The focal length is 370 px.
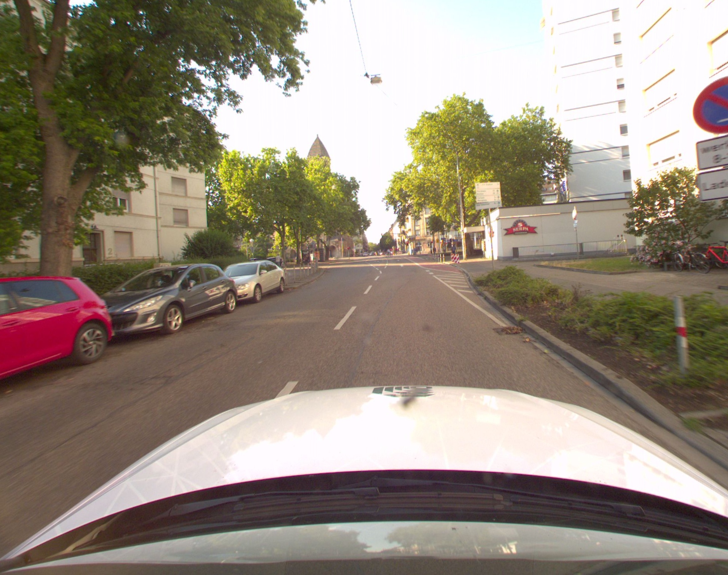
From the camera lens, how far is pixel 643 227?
1388 centimetres

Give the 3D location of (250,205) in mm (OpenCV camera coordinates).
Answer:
(-14074, -10383, 46916)

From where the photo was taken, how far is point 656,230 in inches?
532

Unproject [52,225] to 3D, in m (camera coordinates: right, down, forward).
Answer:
(-8.84, -1.80, 11.25)

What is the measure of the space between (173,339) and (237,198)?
42.8 metres

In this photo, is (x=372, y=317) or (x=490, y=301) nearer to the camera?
(x=372, y=317)

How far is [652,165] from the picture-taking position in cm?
1668

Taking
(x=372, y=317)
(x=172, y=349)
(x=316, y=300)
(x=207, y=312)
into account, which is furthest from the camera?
(x=316, y=300)

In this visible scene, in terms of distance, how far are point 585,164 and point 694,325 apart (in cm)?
4671

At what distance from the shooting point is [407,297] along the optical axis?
11.9 metres

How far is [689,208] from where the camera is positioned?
14.4 meters

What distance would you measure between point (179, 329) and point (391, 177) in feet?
127

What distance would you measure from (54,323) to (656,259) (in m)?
17.1

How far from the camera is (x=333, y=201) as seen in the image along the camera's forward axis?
6552cm

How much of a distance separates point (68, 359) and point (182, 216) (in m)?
34.9

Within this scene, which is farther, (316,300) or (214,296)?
(316,300)

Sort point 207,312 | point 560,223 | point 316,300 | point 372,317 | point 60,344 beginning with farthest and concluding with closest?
1. point 560,223
2. point 316,300
3. point 207,312
4. point 372,317
5. point 60,344

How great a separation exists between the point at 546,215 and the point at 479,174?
9.23 metres

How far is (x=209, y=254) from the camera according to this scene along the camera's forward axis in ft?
96.1

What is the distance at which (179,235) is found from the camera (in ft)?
121

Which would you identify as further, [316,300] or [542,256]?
[542,256]

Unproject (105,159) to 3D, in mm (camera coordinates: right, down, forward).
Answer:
(-8088, -4012, 11986)

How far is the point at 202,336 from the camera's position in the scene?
7.87 m
